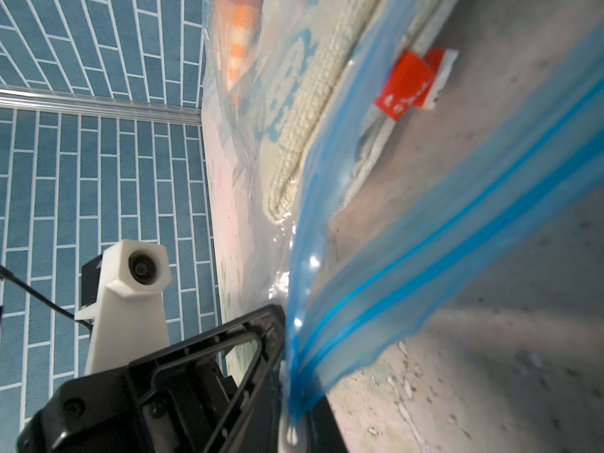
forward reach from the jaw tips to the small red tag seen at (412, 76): 27 mm.
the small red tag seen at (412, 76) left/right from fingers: Right by 37 mm.
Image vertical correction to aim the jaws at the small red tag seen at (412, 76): Up.
